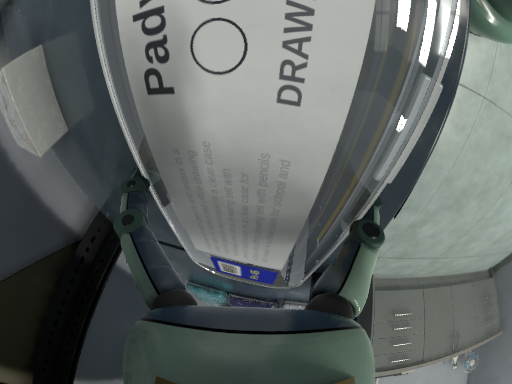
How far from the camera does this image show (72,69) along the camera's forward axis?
7.1cm

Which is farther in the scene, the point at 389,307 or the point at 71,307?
the point at 389,307

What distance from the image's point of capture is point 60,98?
0.298ft

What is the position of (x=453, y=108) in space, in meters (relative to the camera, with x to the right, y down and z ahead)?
(0.661, -0.279, 0.365)

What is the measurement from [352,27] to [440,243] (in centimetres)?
157.5

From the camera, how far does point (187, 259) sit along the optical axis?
0.953 ft

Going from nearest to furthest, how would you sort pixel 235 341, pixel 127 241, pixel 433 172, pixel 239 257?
pixel 235 341
pixel 127 241
pixel 239 257
pixel 433 172

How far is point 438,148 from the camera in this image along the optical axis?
491mm

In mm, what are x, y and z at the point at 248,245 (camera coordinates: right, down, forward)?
(-4, 29, 101)

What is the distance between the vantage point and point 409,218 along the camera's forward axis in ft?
2.62

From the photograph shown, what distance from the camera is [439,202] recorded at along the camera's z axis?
66.2 centimetres

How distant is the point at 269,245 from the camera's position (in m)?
0.10

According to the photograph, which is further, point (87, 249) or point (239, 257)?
point (87, 249)

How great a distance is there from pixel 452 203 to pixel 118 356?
56.77 inches

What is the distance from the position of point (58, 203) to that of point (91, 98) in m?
0.24

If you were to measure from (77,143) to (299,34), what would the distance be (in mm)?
212

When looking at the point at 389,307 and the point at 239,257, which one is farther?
the point at 389,307

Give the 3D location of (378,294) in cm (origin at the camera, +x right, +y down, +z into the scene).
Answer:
(104.4, 87.4, 127.2)

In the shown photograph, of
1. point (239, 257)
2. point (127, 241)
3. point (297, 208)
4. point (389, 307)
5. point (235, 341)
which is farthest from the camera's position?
point (389, 307)

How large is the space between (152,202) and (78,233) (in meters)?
0.23

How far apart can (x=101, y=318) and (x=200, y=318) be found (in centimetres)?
46.5

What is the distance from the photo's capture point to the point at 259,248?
0.332ft

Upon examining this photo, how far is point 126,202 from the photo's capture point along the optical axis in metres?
0.06
